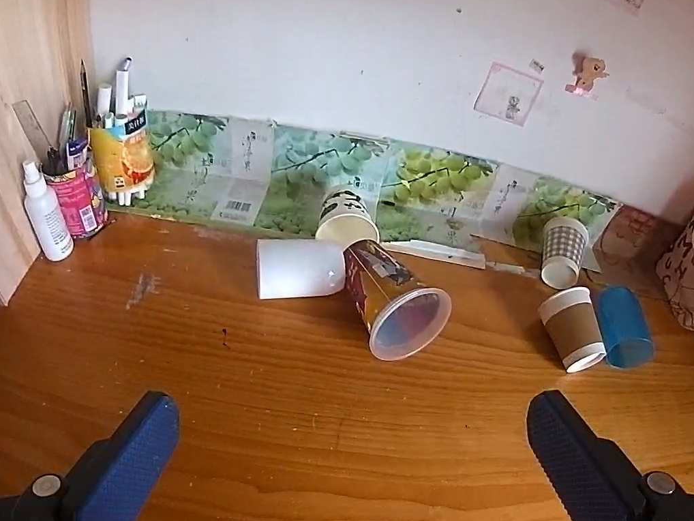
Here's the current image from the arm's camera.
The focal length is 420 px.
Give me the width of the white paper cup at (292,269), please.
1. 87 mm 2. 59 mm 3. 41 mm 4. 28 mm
2

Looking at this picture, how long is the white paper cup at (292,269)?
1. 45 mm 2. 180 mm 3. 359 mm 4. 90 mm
4

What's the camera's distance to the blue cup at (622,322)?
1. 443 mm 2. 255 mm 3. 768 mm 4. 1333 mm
1

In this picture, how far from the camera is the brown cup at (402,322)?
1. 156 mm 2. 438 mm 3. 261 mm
2

